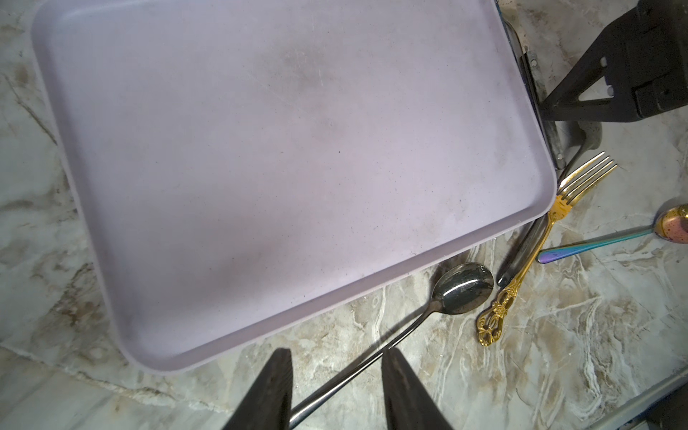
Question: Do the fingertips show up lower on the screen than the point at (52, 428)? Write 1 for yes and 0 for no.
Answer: 0

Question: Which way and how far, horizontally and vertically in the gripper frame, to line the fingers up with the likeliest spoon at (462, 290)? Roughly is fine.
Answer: right: 10 centimetres and down: 5 centimetres

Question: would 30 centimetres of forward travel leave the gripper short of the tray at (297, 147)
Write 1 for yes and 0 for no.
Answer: 0

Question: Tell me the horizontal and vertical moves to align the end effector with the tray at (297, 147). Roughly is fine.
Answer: left: 4 centimetres and up: 5 centimetres

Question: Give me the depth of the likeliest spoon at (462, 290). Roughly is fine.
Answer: around 20 centimetres

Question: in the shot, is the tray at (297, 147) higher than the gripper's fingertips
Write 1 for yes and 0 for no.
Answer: 1

